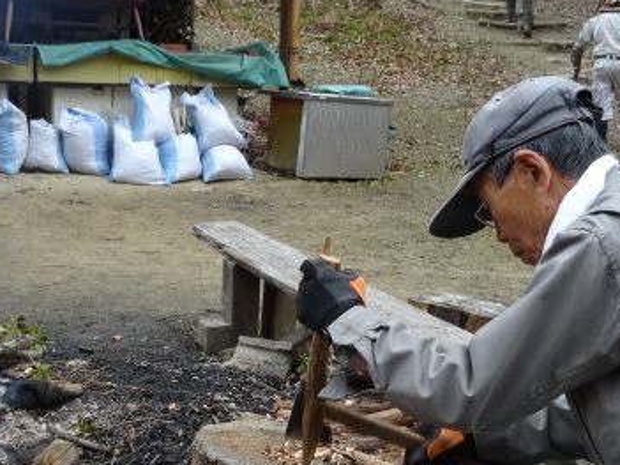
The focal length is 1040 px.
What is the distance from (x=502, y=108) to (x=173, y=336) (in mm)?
4056

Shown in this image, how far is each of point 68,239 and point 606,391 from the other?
7283mm

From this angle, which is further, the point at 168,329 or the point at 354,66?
the point at 354,66

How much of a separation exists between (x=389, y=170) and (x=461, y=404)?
11.0 meters

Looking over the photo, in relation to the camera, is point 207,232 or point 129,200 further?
point 129,200

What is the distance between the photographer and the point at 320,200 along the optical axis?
1150 centimetres

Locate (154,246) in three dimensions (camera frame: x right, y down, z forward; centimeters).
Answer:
(-134, 12, 893)

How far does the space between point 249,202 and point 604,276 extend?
30.0 feet

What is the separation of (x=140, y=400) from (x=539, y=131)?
10.1 ft

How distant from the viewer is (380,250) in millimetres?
9152

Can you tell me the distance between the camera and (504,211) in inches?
102

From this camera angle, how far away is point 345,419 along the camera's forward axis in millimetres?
3183

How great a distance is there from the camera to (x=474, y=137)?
255 centimetres

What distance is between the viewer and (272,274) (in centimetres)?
524

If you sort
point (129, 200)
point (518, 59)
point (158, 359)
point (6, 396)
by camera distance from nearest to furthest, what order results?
1. point (6, 396)
2. point (158, 359)
3. point (129, 200)
4. point (518, 59)

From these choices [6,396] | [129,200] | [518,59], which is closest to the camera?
[6,396]

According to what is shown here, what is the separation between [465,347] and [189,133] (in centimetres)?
1062

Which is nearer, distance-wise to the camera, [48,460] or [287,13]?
[48,460]

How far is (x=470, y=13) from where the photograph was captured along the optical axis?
21585 mm

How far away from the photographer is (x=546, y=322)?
7.25ft

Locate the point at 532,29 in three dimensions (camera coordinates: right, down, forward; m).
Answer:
(4.24, -3.88, 20.25)

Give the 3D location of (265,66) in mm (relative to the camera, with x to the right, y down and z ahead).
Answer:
(-579, -2152, 13580)

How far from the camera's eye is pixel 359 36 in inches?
816
